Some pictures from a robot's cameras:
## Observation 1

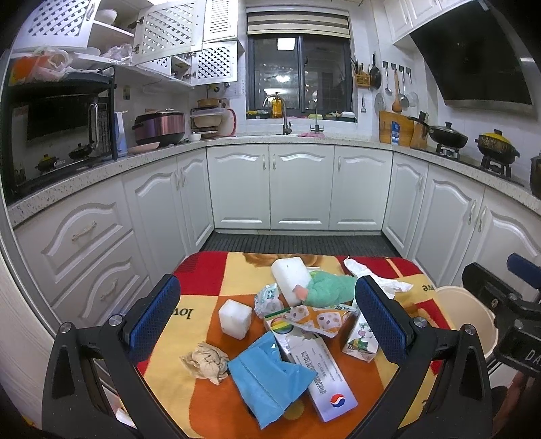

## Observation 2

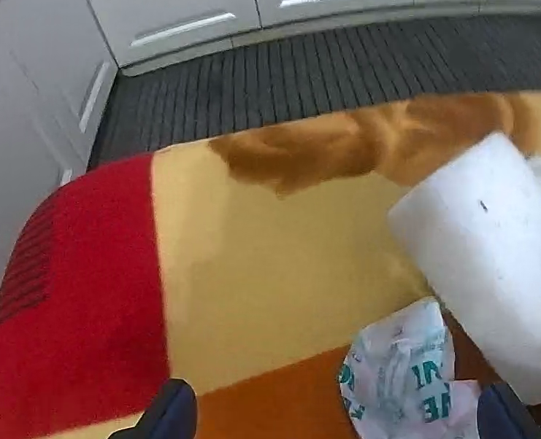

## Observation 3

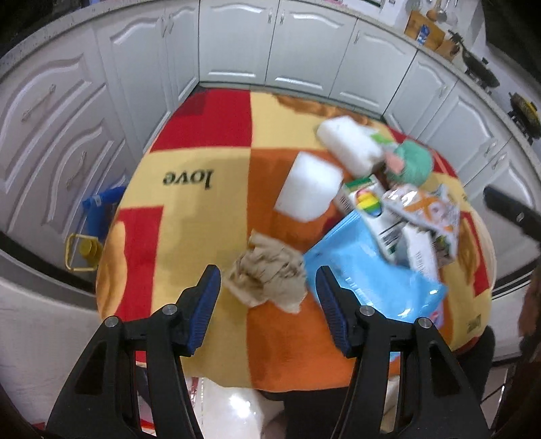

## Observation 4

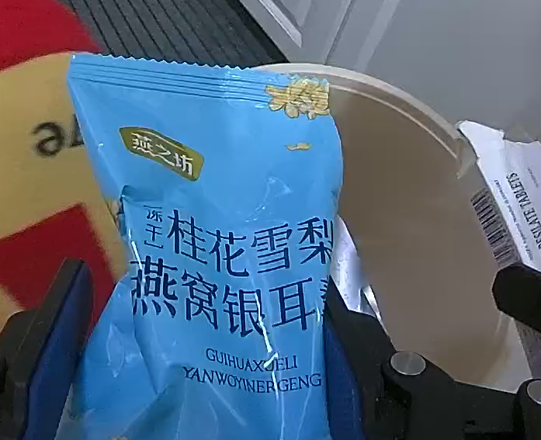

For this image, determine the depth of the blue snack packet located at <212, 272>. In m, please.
Approx. 0.100 metres
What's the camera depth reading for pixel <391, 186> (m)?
Approx. 0.396 metres
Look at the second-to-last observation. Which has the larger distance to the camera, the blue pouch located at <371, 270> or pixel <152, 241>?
Pixel <152, 241>
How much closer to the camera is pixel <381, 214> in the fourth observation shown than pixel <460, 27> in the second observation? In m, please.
0.750 metres
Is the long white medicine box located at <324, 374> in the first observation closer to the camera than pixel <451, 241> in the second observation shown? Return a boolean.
False
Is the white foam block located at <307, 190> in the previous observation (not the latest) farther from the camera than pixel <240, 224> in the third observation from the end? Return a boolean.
False
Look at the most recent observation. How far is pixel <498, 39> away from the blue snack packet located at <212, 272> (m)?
Approx. 0.527 metres
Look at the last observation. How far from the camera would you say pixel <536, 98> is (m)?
Approx. 0.478 metres
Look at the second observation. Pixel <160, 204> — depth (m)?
Approx. 0.239 metres
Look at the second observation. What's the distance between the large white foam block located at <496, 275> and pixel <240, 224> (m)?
Approx. 0.127 metres
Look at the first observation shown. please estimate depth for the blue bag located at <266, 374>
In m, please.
Approx. 0.187 metres
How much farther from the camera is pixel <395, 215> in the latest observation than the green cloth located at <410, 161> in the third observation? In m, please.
0.236 metres
